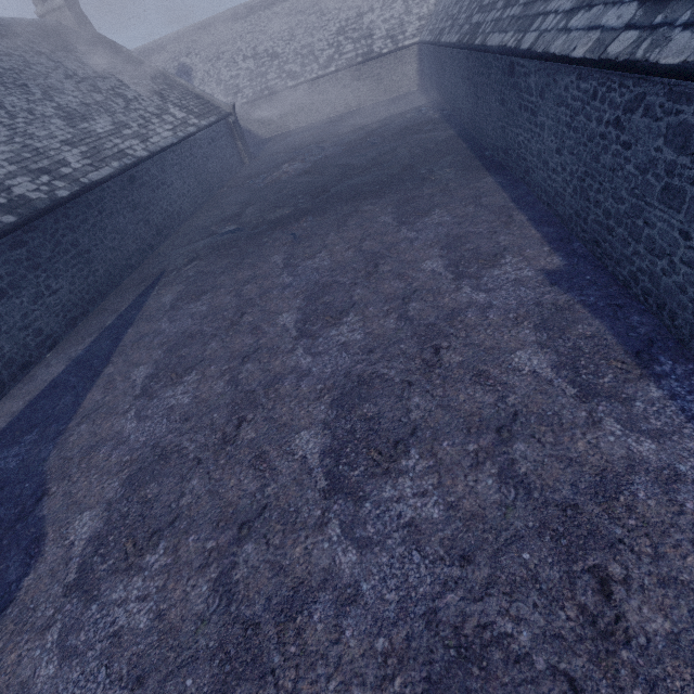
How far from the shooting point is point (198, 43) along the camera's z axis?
30.8m

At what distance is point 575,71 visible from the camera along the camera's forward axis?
230 inches

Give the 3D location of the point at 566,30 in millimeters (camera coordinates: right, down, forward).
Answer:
(3797, -5466, 6000)

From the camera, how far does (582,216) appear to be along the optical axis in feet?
20.9

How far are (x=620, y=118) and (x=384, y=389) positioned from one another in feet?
16.6

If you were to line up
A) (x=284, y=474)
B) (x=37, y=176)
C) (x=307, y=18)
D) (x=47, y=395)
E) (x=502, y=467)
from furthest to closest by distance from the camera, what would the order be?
1. (x=307, y=18)
2. (x=37, y=176)
3. (x=47, y=395)
4. (x=284, y=474)
5. (x=502, y=467)

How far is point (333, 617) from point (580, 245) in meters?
7.16

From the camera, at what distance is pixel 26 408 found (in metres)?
7.61

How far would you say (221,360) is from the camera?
6941 mm

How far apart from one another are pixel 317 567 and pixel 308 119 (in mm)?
34103

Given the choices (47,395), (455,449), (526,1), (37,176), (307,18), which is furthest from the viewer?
(307,18)

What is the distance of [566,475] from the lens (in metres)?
3.65

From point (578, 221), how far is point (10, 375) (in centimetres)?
1312

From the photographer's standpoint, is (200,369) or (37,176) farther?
(37,176)

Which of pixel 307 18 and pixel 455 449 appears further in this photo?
pixel 307 18

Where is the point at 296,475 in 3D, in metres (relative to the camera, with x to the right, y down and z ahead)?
(-0.66, 1.68, 4.53)

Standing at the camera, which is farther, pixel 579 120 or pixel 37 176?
pixel 37 176

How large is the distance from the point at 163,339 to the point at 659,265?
30.5 ft

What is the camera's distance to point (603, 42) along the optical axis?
16.0ft

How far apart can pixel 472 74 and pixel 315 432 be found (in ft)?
47.2

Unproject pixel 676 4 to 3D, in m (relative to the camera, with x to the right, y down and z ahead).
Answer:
(3.76, -3.91, 3.97)

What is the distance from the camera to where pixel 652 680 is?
8.16 feet

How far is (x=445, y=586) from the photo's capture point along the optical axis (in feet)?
10.6
